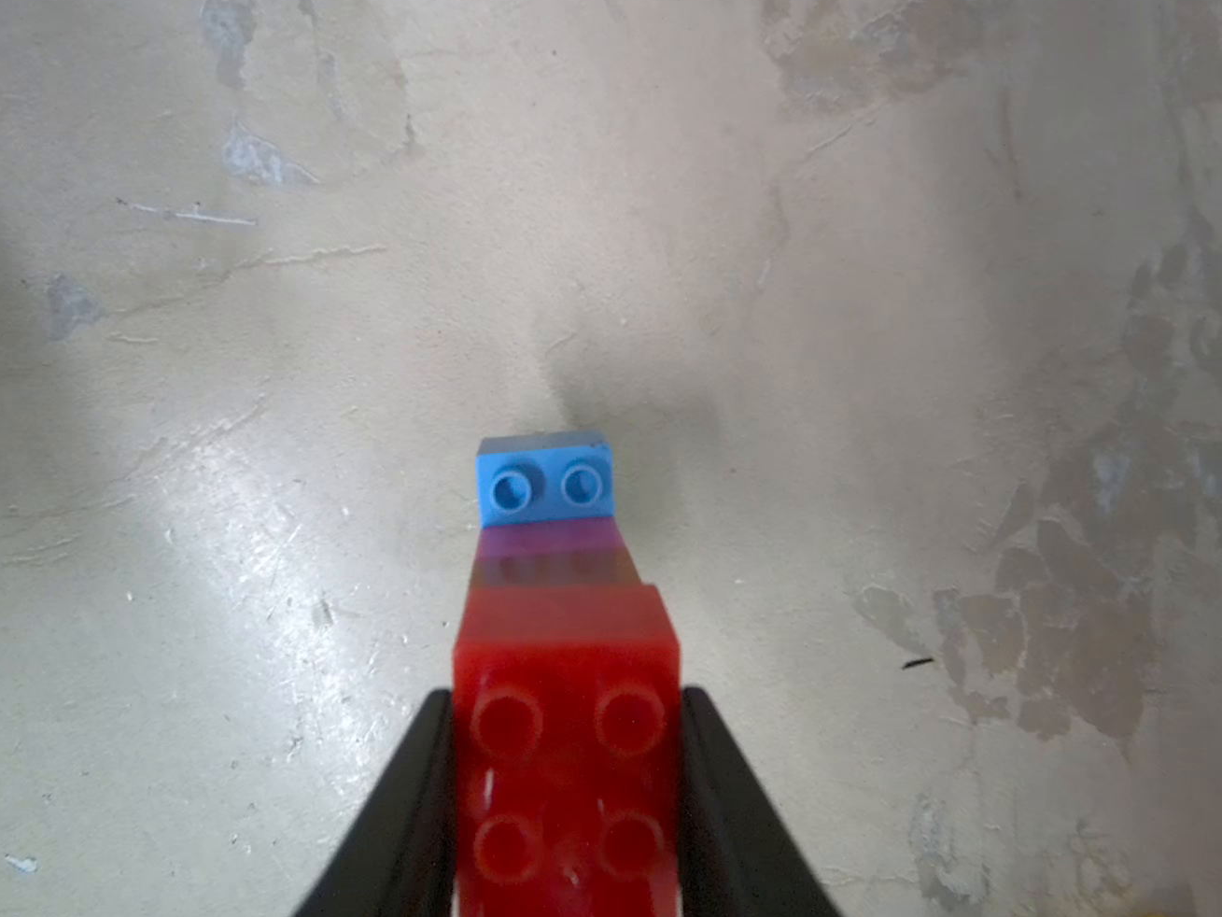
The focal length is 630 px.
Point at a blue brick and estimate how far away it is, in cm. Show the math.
Location: (539, 477)
Opposite edges: (477, 483), (611, 471)
Apparent size = √((611 − 477)² + (483 − 471)²) = 135 px
Actual size ≈ 3.0 cm
Distance from the camera = focal length × actual size / apparent size = 630 × 3.0 / 135 = 14.0 cm
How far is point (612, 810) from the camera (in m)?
0.086
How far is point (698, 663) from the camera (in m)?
0.215
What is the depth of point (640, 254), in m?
0.203
